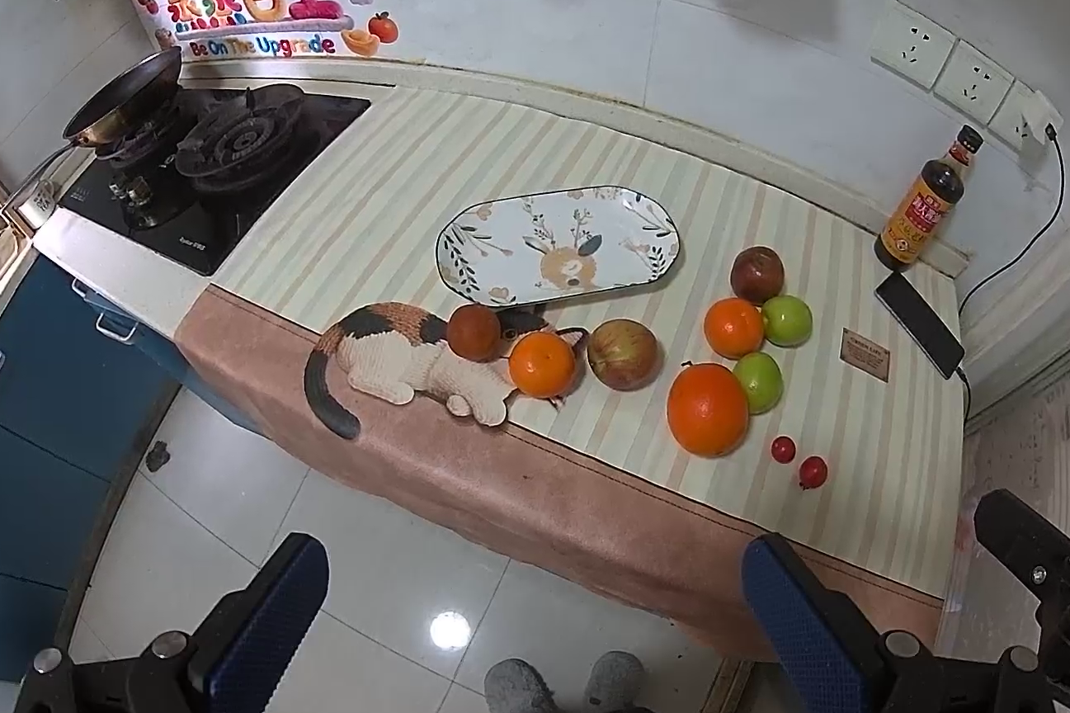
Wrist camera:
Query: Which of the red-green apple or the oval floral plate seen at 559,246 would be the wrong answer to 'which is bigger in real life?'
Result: the red-green apple
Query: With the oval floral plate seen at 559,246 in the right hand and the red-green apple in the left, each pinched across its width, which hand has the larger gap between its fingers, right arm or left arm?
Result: right arm
